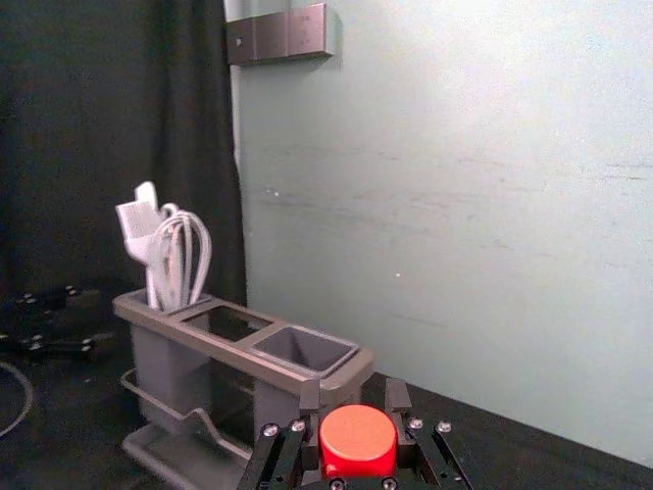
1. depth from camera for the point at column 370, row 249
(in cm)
85cm
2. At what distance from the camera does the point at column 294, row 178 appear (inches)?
36in
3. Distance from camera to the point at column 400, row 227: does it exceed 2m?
no
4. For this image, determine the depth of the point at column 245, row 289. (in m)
1.06m
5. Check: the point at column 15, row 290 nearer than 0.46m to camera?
no
